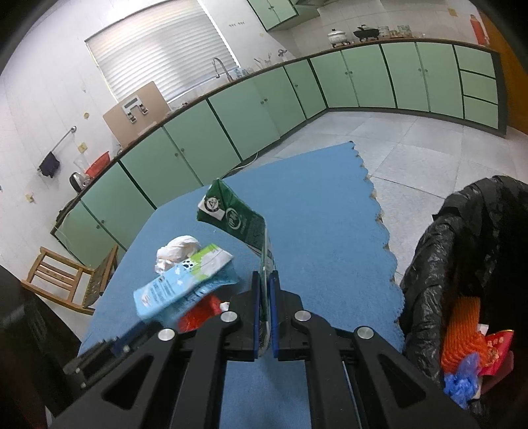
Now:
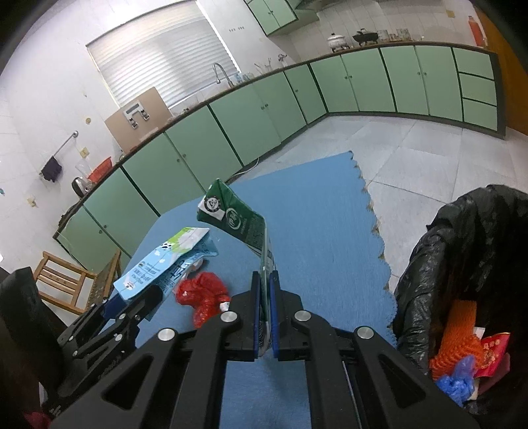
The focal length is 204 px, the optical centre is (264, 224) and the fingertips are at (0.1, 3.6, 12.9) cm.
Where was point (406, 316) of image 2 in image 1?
[414, 311]
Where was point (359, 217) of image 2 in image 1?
[362, 210]
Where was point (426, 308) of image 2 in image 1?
[437, 301]
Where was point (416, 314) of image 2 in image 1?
[427, 307]
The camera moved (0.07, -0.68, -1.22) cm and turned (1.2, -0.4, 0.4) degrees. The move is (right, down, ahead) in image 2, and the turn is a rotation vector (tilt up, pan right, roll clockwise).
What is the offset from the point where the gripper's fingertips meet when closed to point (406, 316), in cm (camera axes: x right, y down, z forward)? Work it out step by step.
Match in image 1: (414, 311)
Lens distortion: too large to triangulate
Depth by eye ≈ 12.0 cm
Right of the camera ≈ 11.2 cm
Down from the camera ≈ 7.3 cm
From the fingertips = (right, down, depth) - fingertips = (11.2, 7.3, 12.0) - (0.1, 3.6, 12.9) = (11.1, 3.7, -0.9) cm
Would closing now pinch that exact spot? no
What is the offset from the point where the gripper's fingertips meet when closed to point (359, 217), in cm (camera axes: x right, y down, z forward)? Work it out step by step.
Match in image 1: (362, 210)
Lens distortion: small
Without the rotation = (362, 210) rotated by (-1.2, 0.4, -0.4) degrees = (364, 214)
Parallax in x = 364 - 359 = 5 px, too small to triangulate
Depth by eye ≈ 23.4 cm
Right of the camera ≈ 11.9 cm
Down from the camera ≈ -0.9 cm
From the fingertips = (right, down, depth) - fingertips = (11.9, -0.9, 23.4) - (0.1, 3.6, 12.9) = (11.8, -4.5, 10.5) cm
Would closing now pinch that exact spot? no
